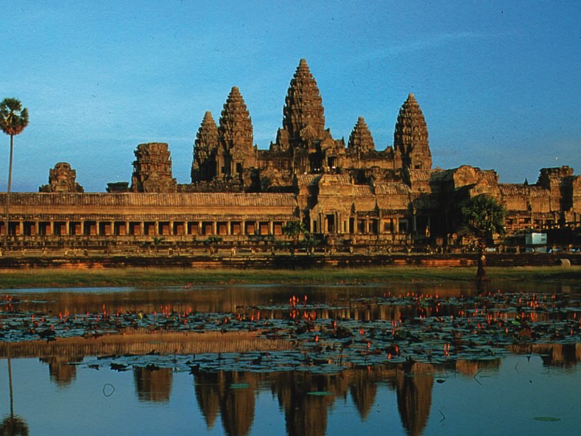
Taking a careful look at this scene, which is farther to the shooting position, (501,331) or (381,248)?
(381,248)

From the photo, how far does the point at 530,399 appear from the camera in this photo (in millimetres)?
16472

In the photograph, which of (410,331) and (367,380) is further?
(410,331)

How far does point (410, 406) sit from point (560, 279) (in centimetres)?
3615

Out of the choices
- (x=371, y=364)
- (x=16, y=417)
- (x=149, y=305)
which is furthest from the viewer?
(x=149, y=305)

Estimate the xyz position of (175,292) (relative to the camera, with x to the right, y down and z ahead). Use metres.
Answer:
(-4.96, 3.23, 41.23)

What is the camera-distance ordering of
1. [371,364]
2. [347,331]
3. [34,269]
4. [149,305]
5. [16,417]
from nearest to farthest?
[16,417]
[371,364]
[347,331]
[149,305]
[34,269]

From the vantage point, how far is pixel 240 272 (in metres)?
53.4

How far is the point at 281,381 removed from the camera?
17.7 meters

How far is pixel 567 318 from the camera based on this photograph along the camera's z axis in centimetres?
2819

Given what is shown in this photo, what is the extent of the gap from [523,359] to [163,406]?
8309 millimetres

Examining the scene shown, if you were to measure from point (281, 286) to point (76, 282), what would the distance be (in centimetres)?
1024

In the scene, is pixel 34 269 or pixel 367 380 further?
pixel 34 269

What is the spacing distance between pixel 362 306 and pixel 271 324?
7.18 m

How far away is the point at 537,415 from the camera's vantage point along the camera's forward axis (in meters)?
15.3

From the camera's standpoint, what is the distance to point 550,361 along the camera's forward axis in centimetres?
2008

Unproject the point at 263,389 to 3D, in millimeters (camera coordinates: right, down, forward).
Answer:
(-480, 3059, 17017)

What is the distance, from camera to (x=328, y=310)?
3168 centimetres

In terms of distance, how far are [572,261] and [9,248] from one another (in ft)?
136

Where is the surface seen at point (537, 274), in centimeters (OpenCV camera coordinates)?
(1376, 312, 5299)

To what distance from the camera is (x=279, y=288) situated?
44.3 m

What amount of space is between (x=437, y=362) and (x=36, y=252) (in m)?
52.8

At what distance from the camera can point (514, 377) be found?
1836 centimetres
